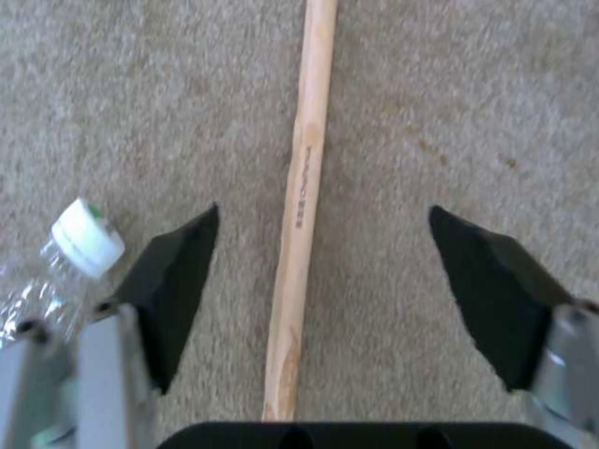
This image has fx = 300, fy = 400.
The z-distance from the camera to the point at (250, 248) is 18.5 centimetres.
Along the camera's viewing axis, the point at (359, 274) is 18.3 centimetres out.
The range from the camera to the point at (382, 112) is 19.0 centimetres.
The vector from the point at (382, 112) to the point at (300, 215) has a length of 7.4 centimetres.
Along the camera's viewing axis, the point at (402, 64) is 19.2 centimetres out.
